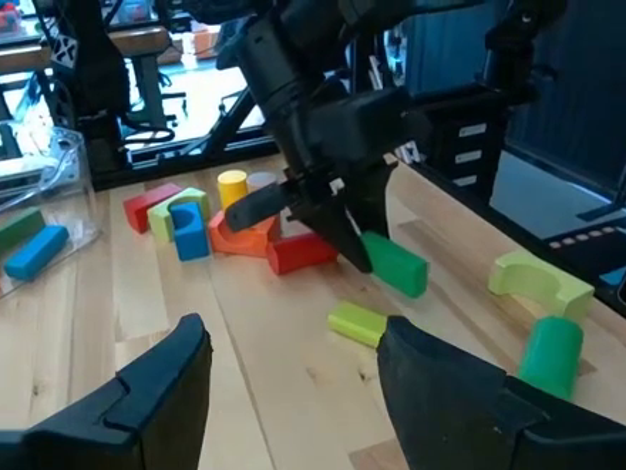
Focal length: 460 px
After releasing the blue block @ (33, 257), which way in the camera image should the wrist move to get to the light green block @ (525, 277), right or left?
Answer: Right.
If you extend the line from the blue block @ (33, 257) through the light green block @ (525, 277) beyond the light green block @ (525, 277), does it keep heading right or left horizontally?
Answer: Right.
